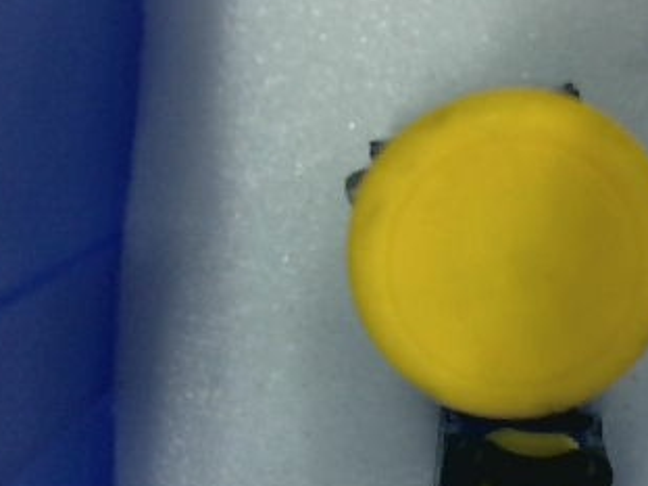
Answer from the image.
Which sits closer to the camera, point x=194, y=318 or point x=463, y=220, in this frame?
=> point x=463, y=220
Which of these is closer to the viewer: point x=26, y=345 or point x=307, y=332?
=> point x=26, y=345
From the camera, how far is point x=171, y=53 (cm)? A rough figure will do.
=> 19
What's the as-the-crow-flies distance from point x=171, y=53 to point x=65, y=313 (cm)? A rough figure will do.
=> 5
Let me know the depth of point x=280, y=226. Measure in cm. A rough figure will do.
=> 19
